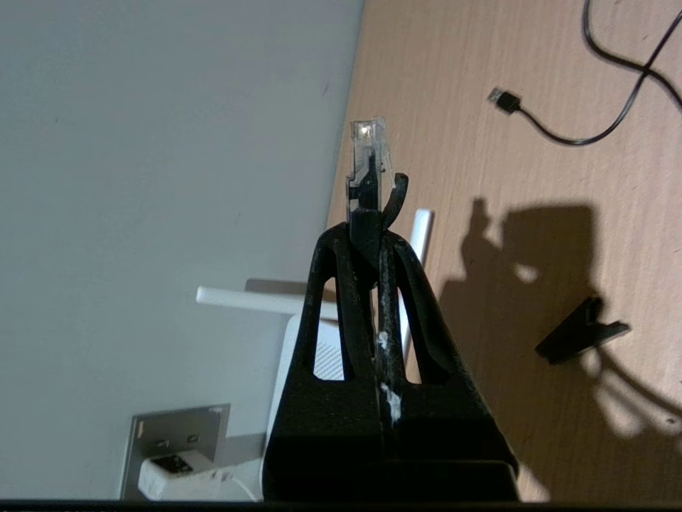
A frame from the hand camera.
Input: Is pixel <94, 26> nearer the camera than pixel <327, 120> is? Reply YES or NO.
Output: YES.
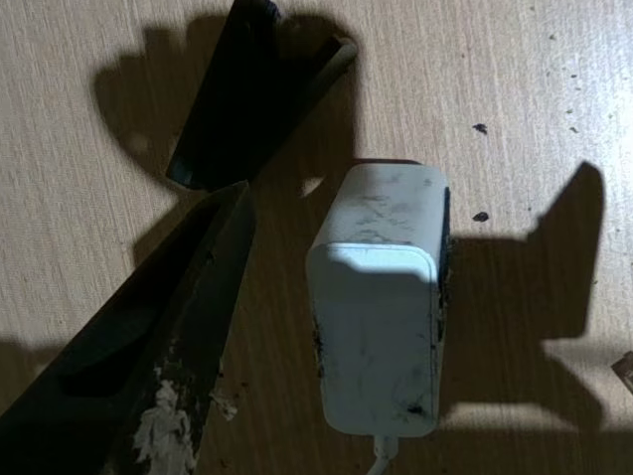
Input: Is pixel <114, 75> nearer the camera than pixel <374, 316> is? Reply YES or NO.
Output: NO.
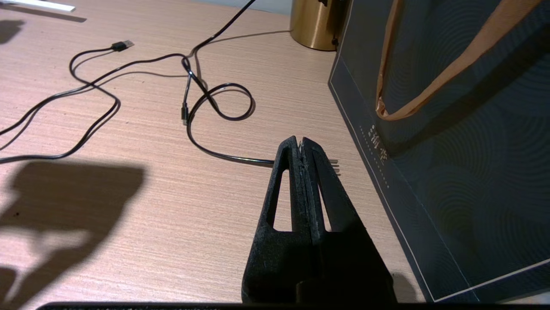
Input: Is pixel <355, 61> nearer the camera than pixel <181, 250> is? Reply YES or NO.
Output: NO.
